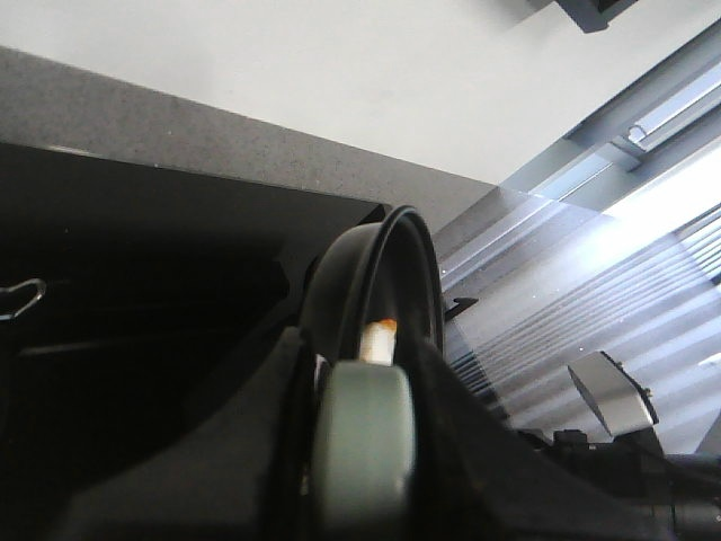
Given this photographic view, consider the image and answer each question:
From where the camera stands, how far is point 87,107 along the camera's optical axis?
0.47 meters

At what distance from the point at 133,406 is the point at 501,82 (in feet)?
2.23

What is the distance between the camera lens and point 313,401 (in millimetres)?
101

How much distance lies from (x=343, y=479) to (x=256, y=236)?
46.4cm

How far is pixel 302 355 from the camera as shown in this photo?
0.10 metres

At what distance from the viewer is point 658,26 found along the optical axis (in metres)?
0.87

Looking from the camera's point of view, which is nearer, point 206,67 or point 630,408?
point 630,408

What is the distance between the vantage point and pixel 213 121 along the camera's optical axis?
590 millimetres

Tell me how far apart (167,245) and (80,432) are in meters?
0.17

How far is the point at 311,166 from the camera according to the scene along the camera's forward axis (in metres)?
0.68

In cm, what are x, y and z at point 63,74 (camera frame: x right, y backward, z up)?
(-25.3, -47.3, 14.5)

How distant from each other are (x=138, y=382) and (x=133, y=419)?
2.5cm

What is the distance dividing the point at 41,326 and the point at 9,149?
168 mm

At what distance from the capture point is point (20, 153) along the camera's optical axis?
397 millimetres

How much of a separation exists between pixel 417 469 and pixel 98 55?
0.51 m

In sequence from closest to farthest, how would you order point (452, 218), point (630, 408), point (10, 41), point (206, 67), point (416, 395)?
point (416, 395) → point (630, 408) → point (10, 41) → point (206, 67) → point (452, 218)

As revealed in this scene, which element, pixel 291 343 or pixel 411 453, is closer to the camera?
pixel 411 453

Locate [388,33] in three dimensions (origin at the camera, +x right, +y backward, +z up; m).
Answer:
(0.029, -0.613, 0.234)

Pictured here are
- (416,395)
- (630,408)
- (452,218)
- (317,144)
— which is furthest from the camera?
(452,218)

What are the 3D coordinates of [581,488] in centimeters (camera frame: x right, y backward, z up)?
(2.6, -6.6, -2.9)

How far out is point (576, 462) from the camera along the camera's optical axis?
0.34 metres

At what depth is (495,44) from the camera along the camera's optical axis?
0.72 meters

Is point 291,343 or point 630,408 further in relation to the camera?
point 630,408
